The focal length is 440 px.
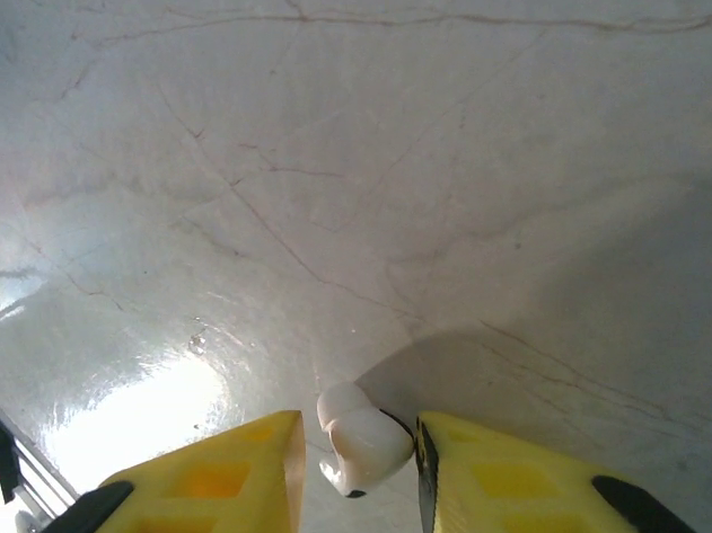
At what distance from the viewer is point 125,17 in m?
0.104

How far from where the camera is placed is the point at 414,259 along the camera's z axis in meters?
0.083

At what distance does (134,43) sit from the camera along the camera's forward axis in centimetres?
10.5

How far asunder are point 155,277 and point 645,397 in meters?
0.124

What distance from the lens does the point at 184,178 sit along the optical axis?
0.362ft

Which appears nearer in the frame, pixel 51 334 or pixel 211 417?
pixel 211 417

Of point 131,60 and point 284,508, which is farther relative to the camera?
point 131,60

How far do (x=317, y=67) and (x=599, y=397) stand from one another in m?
0.076

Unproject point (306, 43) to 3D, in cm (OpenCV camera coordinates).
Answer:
(-0.9, -4.1, 8.1)

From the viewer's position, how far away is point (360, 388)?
10.1cm

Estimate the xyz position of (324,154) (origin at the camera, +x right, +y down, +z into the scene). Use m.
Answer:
(-0.006, -0.022, 0.087)

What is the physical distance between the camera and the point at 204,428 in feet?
0.472

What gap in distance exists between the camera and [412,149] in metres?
0.077

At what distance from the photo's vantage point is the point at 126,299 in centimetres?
14.4

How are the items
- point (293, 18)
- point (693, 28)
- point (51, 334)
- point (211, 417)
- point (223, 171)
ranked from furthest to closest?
point (51, 334), point (211, 417), point (223, 171), point (293, 18), point (693, 28)

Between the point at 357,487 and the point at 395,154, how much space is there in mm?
68

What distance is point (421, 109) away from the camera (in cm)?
7.4

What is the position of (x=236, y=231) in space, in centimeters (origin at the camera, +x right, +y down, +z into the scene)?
(-2.9, -0.8, 10.6)

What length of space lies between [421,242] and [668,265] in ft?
0.123

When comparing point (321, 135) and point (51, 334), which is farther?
point (51, 334)

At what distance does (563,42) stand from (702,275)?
0.037m

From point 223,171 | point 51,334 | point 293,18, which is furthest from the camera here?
point 51,334

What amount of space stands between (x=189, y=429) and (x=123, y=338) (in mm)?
40
